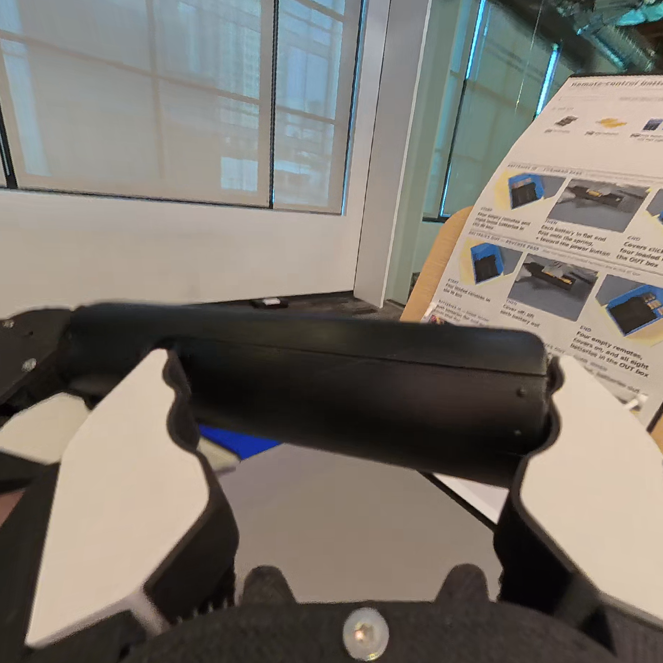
i need the depth for the spot at (151, 495)
(1) 7.5 cm
(2) 3.1 cm
(3) 4.8 cm
(4) 2.0 cm
Answer: 1
i need the depth for the spot at (456, 582)
(1) 2.6 cm
(2) 5.5 cm
(3) 3.8 cm
Answer: 2
i need the depth for the spot at (157, 109)
(1) 67.9 cm
(2) 107.3 cm
(3) 268.0 cm
(4) 169.6 cm
Answer: 3
i need the depth for the spot at (349, 306)
(1) 366.4 cm
(2) 614.5 cm
(3) 218.5 cm
Answer: 1
